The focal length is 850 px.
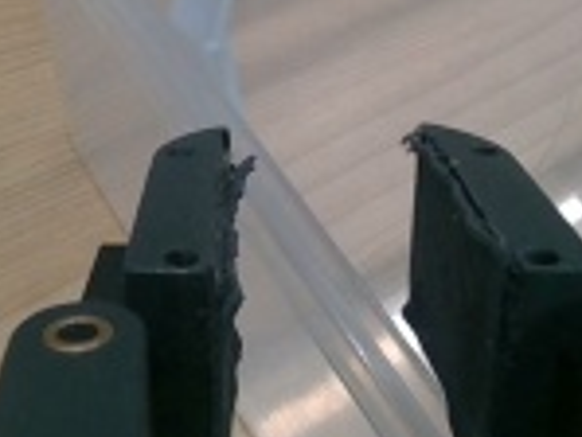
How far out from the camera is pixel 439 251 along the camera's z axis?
95mm

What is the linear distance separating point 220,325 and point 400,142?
0.539 ft

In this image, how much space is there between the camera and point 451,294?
91mm

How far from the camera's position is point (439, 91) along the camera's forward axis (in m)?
0.249

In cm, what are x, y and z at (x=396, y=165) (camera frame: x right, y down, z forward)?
(2.8, -1.5, 23.4)

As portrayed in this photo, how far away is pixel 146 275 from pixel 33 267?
14.2cm

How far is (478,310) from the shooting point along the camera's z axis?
8.4 cm

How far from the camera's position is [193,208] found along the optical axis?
8.6cm

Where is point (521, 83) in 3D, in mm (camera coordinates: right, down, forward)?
(68, -40, 254)

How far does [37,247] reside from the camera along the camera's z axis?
0.211m

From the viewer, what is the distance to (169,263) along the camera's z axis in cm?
7.8

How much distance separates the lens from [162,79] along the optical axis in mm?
119

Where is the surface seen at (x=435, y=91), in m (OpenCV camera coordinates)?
(0.042, -0.037, 0.248)

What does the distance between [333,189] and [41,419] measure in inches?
6.69

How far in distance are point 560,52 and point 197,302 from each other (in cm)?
21.5

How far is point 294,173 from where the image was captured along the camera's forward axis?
22.9 cm
